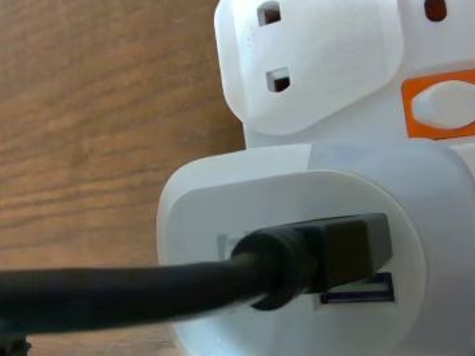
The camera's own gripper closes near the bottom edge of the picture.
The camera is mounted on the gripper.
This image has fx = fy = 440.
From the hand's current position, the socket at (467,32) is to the right.
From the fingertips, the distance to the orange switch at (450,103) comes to 8 centimetres.
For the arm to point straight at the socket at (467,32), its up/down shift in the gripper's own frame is 6 centimetres up.
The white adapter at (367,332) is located 3 centimetres from the end effector's fingertips.
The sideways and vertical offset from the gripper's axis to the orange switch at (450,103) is 5 centimetres right and 5 centimetres up.
